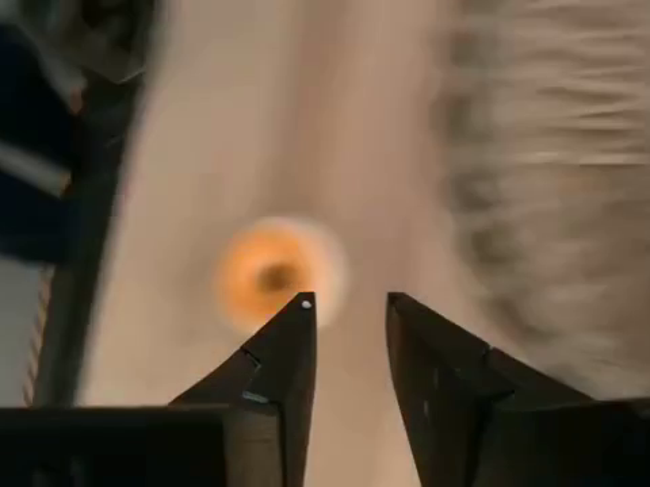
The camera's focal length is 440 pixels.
<question>which of the point at (x=293, y=338) and the small donut at (x=275, y=275) does the camera see from farther away</question>
<answer>the small donut at (x=275, y=275)</answer>
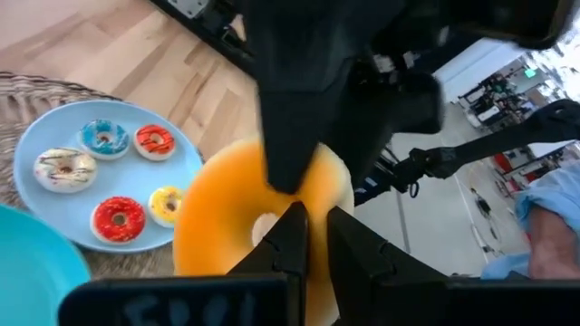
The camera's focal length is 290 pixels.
<question>which of the light-blue plate at (x=136, y=177) and the point at (x=200, y=118) does the camera see from farther away</question>
<answer>the point at (x=200, y=118)</answer>
